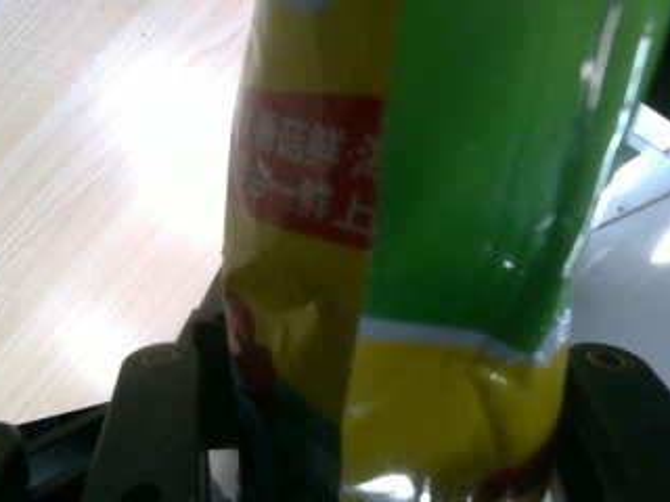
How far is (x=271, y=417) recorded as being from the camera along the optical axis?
0.066m

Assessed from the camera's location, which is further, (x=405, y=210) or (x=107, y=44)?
(x=107, y=44)

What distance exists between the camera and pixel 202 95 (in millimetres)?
339

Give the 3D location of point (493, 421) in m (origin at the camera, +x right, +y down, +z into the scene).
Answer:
(0.021, 0.023, 0.062)

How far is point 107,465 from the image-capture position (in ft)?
0.174

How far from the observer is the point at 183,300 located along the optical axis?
0.639m

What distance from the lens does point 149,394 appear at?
0.213 feet

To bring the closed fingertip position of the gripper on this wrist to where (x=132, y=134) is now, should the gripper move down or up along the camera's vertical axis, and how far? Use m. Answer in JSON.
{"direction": "up", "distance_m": 0.087}

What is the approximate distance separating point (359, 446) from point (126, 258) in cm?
41.6

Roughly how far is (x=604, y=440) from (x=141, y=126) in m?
0.320

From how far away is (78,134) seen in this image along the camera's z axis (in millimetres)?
269

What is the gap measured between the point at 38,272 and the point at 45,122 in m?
0.141

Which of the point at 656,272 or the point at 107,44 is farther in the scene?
the point at 656,272

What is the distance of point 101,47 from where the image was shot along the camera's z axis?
0.778ft

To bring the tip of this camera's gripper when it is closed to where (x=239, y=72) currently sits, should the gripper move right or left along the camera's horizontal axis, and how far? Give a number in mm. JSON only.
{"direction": "left", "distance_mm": 79}

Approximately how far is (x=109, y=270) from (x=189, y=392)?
1.311 feet

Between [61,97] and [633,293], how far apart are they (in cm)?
252.0

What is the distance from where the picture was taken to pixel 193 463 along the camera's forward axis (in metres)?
0.054

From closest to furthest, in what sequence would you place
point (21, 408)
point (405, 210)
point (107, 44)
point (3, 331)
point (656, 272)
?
1. point (405, 210)
2. point (107, 44)
3. point (3, 331)
4. point (21, 408)
5. point (656, 272)

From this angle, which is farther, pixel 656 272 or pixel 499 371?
pixel 656 272

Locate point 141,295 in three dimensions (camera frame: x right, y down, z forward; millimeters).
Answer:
(-225, 52, 517)

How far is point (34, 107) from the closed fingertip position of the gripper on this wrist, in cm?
21.6

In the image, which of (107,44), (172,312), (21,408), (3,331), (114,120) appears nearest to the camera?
(107,44)

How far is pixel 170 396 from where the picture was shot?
0.213 ft

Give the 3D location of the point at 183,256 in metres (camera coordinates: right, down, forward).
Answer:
(-0.180, 0.006, 0.530)

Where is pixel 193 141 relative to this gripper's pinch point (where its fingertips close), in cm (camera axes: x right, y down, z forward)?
(-12.2, -9.8, 26.2)

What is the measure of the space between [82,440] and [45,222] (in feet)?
0.931
